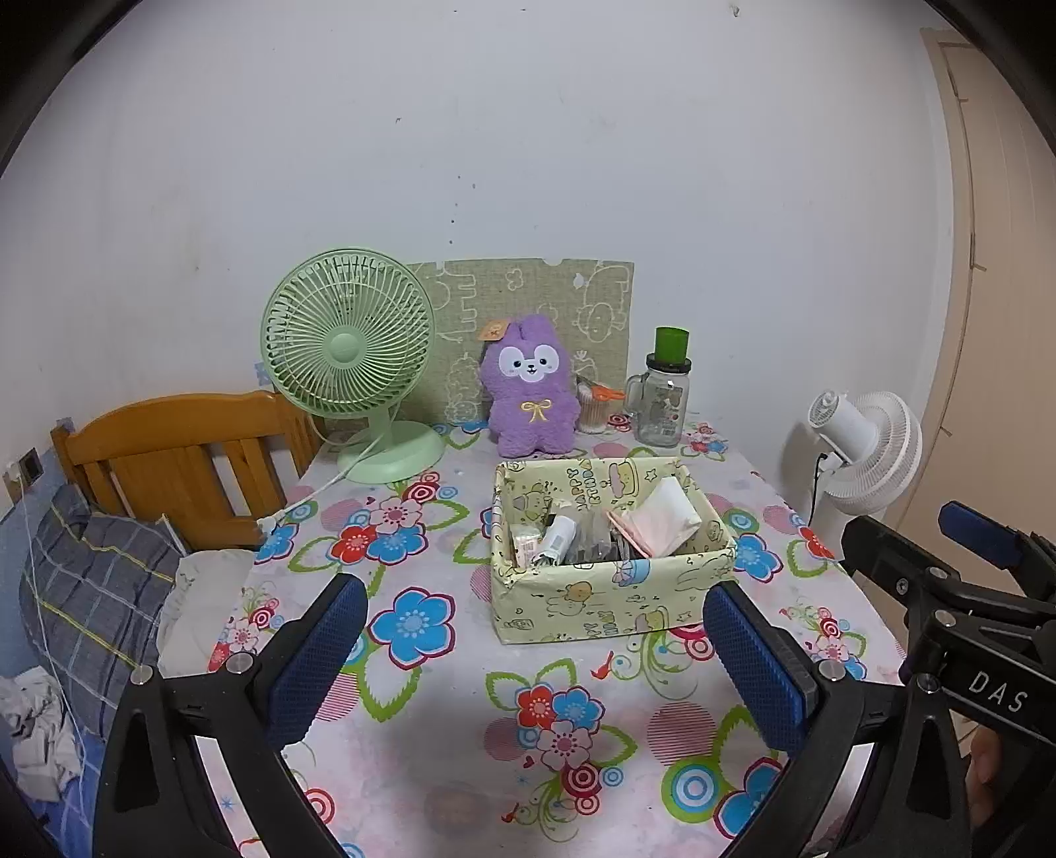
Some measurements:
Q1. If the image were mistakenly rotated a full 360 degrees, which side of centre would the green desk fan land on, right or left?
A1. left

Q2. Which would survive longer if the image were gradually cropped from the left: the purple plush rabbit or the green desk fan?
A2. the purple plush rabbit

